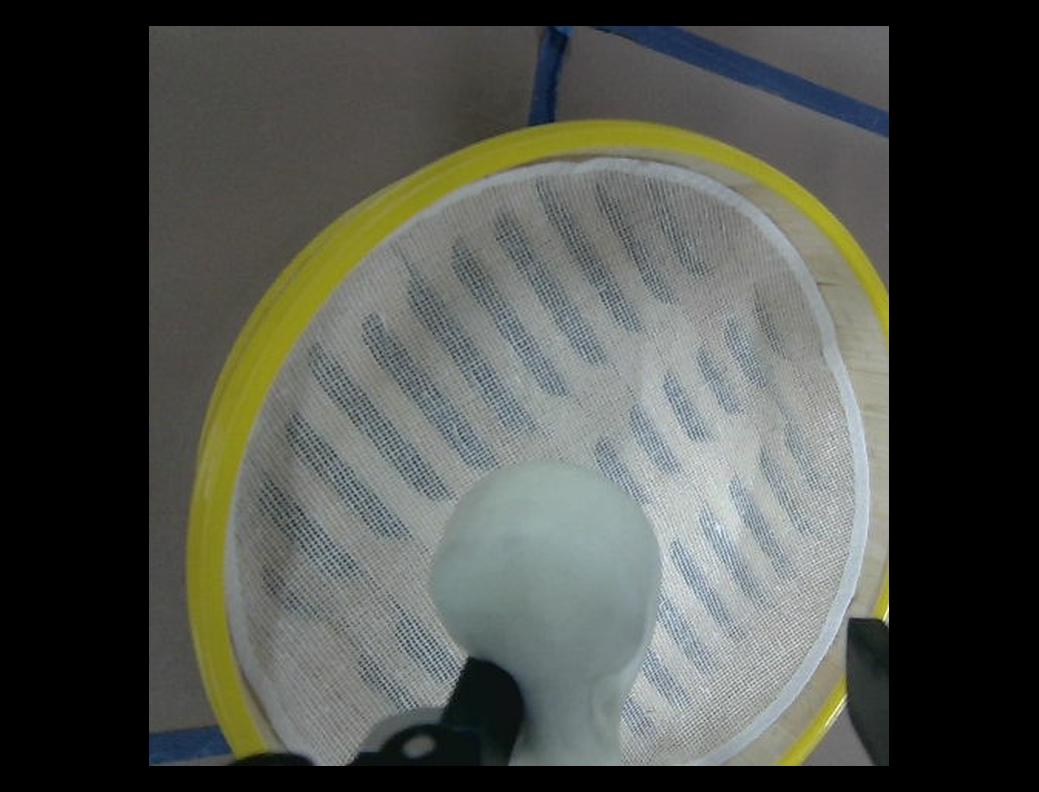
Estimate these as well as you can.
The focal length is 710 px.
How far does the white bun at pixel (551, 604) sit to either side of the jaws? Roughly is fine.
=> My estimate is 3 cm to the left.
